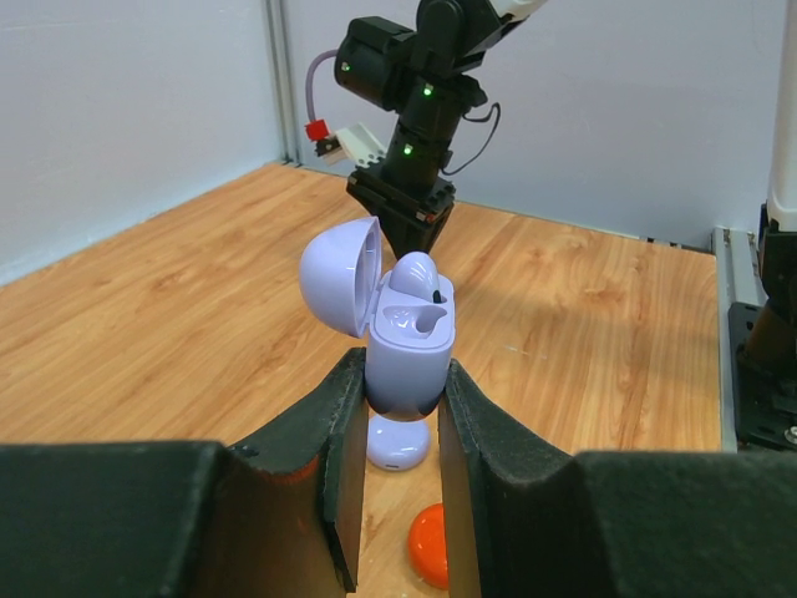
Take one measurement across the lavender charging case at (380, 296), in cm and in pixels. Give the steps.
Actual span ≈ 4.6 cm
Endpoints: (336, 227), (441, 392)
Apparent span = √((441 − 336)² + (392 − 227)²) = 196 px
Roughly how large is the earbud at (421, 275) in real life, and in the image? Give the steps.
Actual span ≈ 1.3 cm
Endpoints: (393, 266), (439, 281)
Apparent span = √((439 − 393)² + (281 − 266)²) = 48 px
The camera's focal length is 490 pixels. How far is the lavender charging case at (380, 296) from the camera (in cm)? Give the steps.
Distance from the camera = focal length × actual span / apparent span = 490 × 4.6 / 196 = 11.5 cm
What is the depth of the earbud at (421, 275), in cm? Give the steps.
Distance from the camera = focal length × actual span / apparent span = 490 × 1.3 / 48 = 13.3 cm
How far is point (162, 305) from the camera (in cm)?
50.5
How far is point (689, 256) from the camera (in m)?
0.608
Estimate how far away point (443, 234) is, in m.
0.644
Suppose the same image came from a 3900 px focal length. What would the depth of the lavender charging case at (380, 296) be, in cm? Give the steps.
Distance from the camera = focal length × actual span / apparent span = 3900 × 4.6 / 196 = 91.5 cm
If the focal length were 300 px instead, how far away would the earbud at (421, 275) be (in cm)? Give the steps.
Distance from the camera = focal length × actual span / apparent span = 300 × 1.3 / 48 = 8.1 cm
